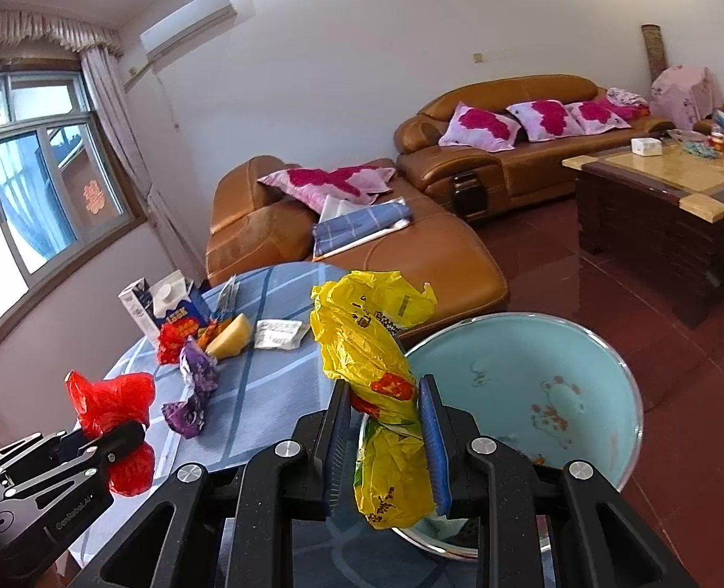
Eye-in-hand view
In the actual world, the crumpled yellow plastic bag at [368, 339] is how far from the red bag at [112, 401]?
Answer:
Around 169 mm.
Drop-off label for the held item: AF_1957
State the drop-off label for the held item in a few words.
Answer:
AF_1957
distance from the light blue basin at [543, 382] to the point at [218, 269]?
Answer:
Around 1227 mm.
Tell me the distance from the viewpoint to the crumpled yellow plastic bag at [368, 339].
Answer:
Around 126 mm.
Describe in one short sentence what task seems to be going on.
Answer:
Grippers are picking up crumpled plastic bags and other items, perhaps to clear the table into a basin.
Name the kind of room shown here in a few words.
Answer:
A living room
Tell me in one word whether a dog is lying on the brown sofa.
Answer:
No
